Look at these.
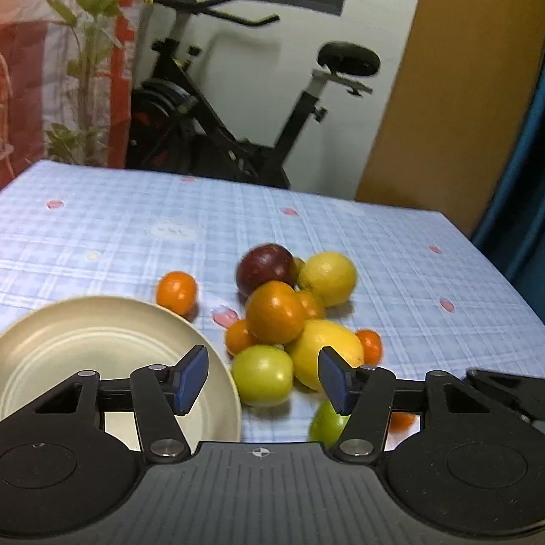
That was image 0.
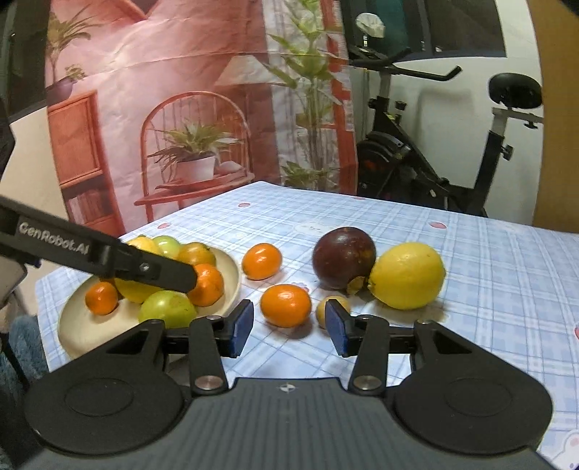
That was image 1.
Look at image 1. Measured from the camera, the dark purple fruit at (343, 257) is 8.6 inches away.
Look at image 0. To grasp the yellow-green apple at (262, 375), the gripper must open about 1.7 inches.
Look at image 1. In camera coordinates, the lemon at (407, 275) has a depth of 7.4 inches.
